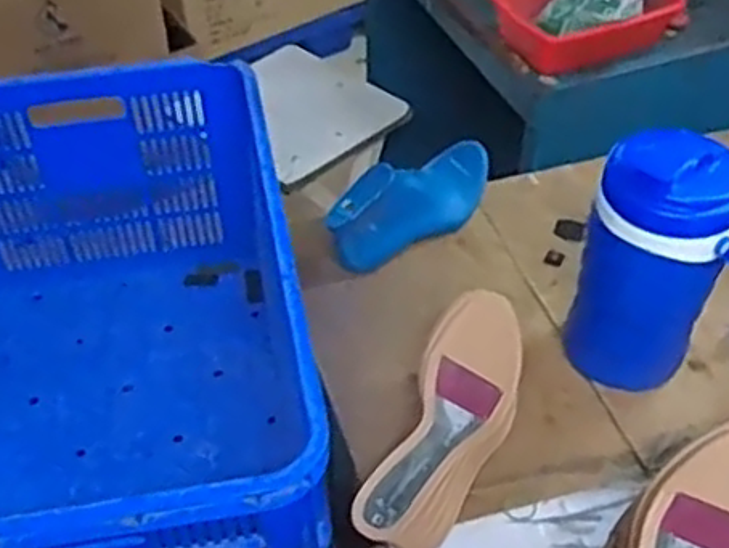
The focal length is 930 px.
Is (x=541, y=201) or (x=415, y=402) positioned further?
(x=541, y=201)

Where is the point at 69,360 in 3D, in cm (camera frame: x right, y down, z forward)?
(-39.5, 11.7, 124.1)

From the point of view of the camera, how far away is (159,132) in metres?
1.19

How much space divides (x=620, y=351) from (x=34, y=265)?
79.8cm

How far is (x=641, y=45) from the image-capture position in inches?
50.20

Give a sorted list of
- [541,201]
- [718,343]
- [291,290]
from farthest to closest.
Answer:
[541,201]
[718,343]
[291,290]

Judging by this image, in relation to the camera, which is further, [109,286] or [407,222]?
[109,286]

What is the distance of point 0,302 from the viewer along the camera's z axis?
1.27 meters

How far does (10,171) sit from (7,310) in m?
0.21

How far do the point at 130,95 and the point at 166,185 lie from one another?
14.6 cm

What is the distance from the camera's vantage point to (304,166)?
5.003ft

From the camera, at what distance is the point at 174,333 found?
4.123 ft

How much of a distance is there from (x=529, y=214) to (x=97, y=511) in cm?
64.1

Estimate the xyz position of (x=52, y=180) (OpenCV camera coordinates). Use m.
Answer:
(-0.404, -0.119, 1.219)

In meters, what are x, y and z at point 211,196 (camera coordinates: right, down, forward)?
(-0.208, -0.102, 1.277)

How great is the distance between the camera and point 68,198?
4.096 ft

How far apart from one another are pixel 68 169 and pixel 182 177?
145 mm

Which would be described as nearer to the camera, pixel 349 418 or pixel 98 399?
pixel 349 418

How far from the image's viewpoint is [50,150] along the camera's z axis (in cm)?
119.0

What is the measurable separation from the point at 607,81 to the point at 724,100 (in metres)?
0.17

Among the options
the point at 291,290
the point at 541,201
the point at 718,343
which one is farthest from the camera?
the point at 541,201

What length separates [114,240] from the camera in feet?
4.28

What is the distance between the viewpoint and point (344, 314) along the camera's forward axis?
1.02 meters
